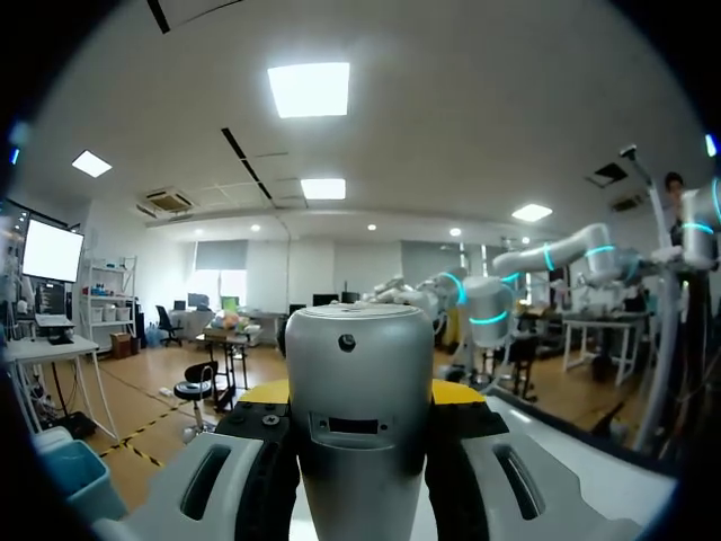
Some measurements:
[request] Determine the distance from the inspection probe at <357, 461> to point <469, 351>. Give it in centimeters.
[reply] Best guess: 243 cm.
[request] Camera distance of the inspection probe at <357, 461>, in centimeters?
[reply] 6 cm from the camera.
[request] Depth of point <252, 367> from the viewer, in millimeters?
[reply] Looks like 3240 mm.
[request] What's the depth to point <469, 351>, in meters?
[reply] Point <469, 351> sits about 2.16 m away.
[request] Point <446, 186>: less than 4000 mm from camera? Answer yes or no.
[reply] yes
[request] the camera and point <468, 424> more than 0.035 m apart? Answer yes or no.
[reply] yes
